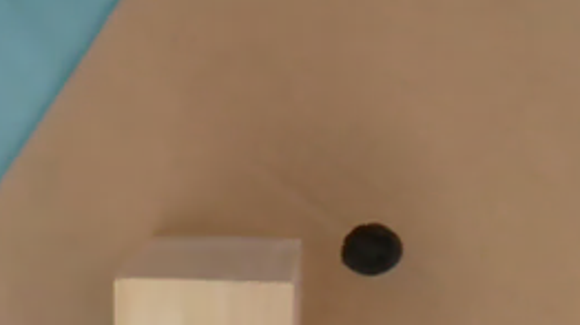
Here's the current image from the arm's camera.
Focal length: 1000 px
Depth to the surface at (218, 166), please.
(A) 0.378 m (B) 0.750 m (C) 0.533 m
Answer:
A
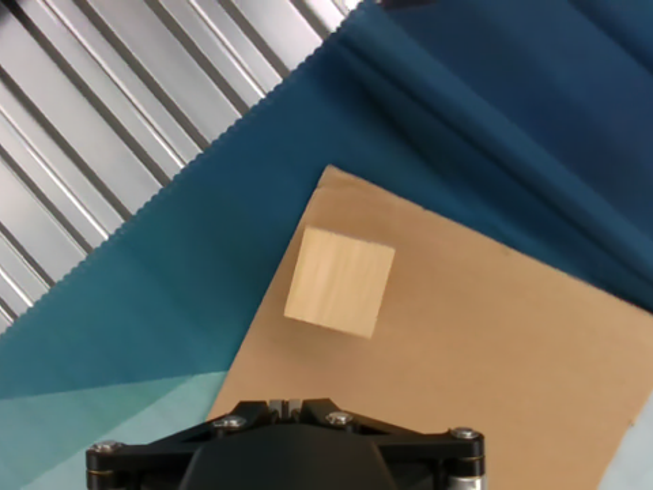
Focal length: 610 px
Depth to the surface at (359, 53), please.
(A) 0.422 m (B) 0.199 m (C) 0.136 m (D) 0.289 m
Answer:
A
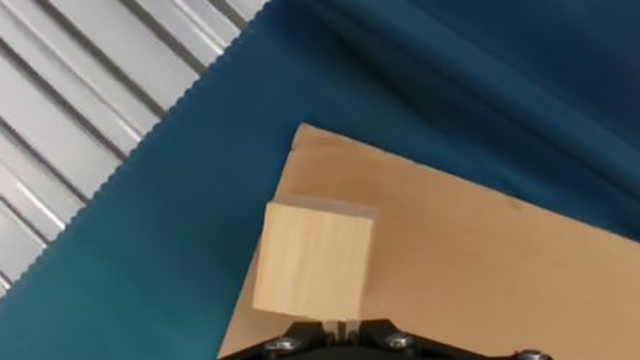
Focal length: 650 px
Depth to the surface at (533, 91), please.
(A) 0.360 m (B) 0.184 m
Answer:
A
